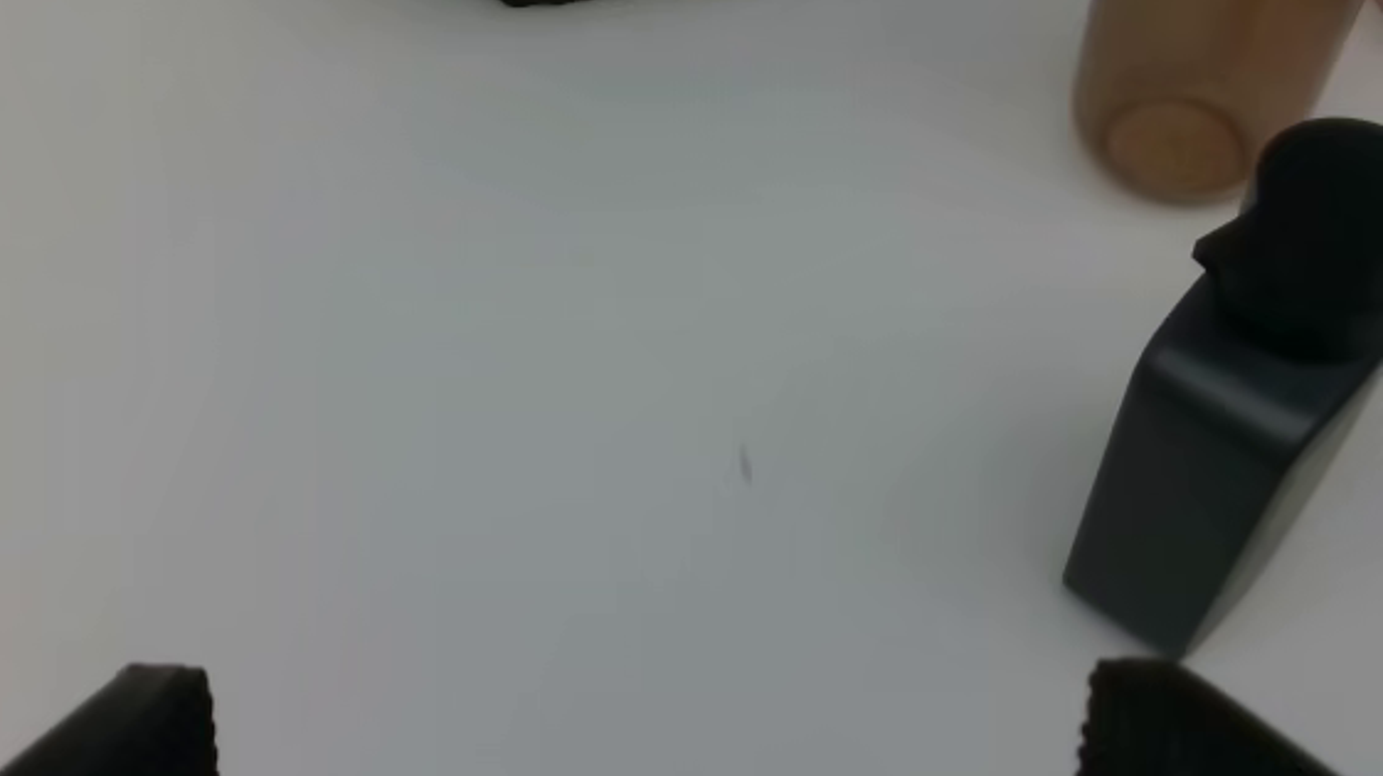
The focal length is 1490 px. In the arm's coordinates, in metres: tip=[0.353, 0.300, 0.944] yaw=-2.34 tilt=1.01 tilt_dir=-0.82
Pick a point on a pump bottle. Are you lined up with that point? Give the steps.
Pump bottle: at (1248, 410)
Going straight down, the gripper lands: below the image
Gap right in the image ≈ 0.123 m
Gap up in the image ≈ 0.101 m
Image right, in the arm's axes = (cos(yaw), sin(yaw)) = (cos(-2.34), sin(-2.34)) = (-0.696, -0.718)
Image up, in the arm's axes = (-sin(yaw), cos(yaw)) = (0.718, -0.696)
Move = gap right × image right + gap up × image up = 0.123 × (-0.696, -0.718) + 0.101 × (0.718, -0.696) = (-0.013, -0.159) m
Goal = tip + move = (0.353, 0.300) + (-0.013, -0.159) = (0.340, 0.141) m
Distance to move = √((-0.013)² + (-0.159)²) = 0.160 m
Lined up (within 0.02 m)? 0.160 ≥ 0.02, so no
